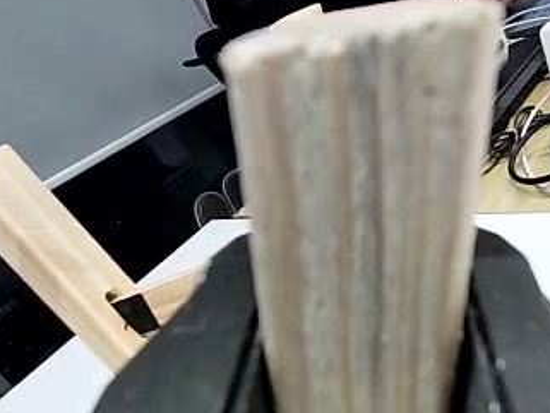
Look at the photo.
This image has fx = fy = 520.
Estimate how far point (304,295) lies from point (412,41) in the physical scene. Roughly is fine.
3 centimetres
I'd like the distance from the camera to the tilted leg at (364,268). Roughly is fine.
6 centimetres
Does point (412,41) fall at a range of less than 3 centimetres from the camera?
No
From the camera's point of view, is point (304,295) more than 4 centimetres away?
Yes
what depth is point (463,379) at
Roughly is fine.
7 centimetres
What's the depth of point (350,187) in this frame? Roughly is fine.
6 centimetres
